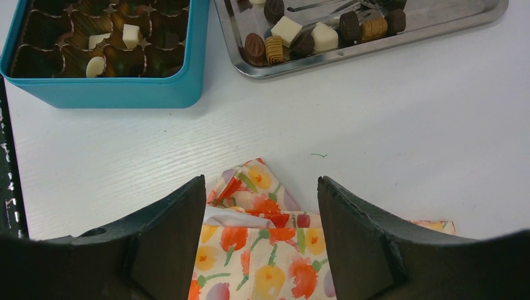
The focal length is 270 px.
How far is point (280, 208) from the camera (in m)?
0.261
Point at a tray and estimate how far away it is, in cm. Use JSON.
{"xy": [437, 17], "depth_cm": 33.4}
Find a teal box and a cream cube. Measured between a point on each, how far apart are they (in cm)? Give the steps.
Teal box: pixel (174, 92), depth ≈ 27.1 cm
Cream cube: pixel (285, 29), depth ≈ 31.1 cm
Offset in the image plane ≈ 14.1 cm
Depth offset = 31.1 - 27.1 = 4.0 cm
Straight-line distance = sqrt(offset in the image plane^2 + depth offset^2) = sqrt(14.1^2 + 4.0^2) = 14.7 cm
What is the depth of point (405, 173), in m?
0.283
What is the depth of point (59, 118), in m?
0.306
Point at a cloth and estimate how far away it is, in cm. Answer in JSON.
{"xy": [262, 259], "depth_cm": 23.9}
